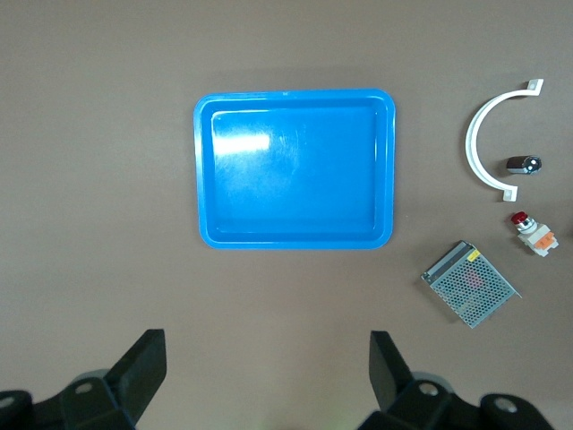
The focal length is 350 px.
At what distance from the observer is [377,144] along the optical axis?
593 millimetres

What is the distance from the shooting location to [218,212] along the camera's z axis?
630 mm

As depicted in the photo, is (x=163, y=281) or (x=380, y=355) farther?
(x=163, y=281)

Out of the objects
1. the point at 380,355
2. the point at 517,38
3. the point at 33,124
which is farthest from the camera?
the point at 33,124

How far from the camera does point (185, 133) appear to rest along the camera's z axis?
612 millimetres

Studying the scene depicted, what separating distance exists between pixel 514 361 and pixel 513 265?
18.6 cm

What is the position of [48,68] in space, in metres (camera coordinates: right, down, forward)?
(-0.425, -0.266, 0.608)

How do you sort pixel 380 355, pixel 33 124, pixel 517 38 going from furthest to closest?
pixel 33 124 > pixel 517 38 > pixel 380 355

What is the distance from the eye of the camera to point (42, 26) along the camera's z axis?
598 millimetres

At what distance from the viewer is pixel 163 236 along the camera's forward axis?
2.111 feet

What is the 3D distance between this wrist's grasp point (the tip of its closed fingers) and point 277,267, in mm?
476

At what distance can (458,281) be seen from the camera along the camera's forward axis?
1.917 ft

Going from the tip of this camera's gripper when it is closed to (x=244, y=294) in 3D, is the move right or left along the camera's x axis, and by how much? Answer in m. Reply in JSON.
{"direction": "left", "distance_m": 0.073}

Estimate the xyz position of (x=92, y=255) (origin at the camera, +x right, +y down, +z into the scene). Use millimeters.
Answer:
(-375, 70, 657)

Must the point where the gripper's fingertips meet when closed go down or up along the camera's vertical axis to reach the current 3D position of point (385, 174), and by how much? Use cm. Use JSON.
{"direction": "up", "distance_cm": 13.7}

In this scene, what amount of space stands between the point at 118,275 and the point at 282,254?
318 mm

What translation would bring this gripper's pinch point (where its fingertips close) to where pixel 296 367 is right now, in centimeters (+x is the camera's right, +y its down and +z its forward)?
(2.5, 22.5, 50.5)

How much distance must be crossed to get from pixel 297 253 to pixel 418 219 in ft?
0.73

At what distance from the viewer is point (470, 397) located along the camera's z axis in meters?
0.66

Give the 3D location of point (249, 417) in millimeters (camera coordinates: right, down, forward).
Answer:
(-80, 397, 691)

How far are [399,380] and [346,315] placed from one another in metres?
0.55

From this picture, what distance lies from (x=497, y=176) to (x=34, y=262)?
34.20 inches

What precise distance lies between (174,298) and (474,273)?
540mm

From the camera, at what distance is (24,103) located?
62.0cm

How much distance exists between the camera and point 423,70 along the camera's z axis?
0.57 meters

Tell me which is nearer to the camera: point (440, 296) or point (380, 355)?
point (380, 355)

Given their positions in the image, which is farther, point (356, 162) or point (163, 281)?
point (163, 281)
